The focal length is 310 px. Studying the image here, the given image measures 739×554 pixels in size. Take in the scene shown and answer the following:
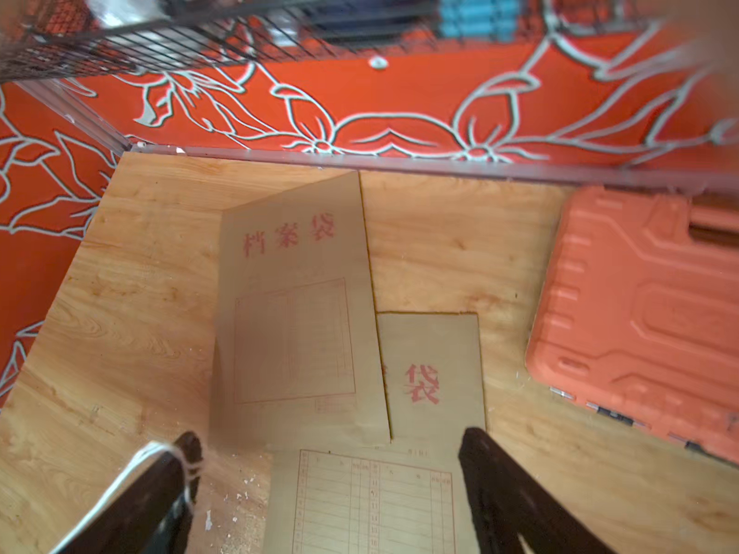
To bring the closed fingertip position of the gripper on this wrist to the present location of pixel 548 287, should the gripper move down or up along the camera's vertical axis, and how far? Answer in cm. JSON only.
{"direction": "up", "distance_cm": 4.0}

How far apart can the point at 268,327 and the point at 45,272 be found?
0.53m

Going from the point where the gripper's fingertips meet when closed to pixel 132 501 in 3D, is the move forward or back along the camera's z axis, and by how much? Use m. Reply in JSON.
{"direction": "back", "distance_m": 0.033}

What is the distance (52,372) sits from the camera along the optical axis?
0.48m

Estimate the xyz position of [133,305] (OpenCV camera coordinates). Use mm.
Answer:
(-405, 46, 485)

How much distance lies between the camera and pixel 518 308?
0.37 meters

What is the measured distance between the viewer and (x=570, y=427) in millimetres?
328

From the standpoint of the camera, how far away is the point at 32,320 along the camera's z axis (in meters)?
0.54

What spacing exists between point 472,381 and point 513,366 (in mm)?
44

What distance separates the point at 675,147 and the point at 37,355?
0.97 metres

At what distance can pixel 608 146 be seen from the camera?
0.38m

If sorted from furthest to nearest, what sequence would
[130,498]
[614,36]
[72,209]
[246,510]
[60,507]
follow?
1. [72,209]
2. [60,507]
3. [246,510]
4. [614,36]
5. [130,498]

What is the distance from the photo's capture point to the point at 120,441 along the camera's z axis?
417 millimetres

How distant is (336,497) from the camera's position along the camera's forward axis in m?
0.35

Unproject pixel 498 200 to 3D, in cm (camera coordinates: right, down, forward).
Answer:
(15.6, -8.9, 40.5)

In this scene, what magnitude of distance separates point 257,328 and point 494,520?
15.15 inches

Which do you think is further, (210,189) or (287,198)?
(210,189)

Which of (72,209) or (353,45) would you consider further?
(72,209)

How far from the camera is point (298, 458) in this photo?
36.6 cm

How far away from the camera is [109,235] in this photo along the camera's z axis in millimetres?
546

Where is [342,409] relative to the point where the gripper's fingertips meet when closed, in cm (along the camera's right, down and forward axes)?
(-2.2, 9.7, 27.3)

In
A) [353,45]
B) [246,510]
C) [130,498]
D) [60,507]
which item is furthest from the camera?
[60,507]

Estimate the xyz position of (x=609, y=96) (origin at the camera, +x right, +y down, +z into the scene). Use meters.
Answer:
(0.228, -0.162, 0.326)

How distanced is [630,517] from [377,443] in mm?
221

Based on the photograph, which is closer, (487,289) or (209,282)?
(487,289)

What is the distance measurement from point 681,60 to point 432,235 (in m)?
0.24

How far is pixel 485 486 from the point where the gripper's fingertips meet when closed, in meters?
0.04
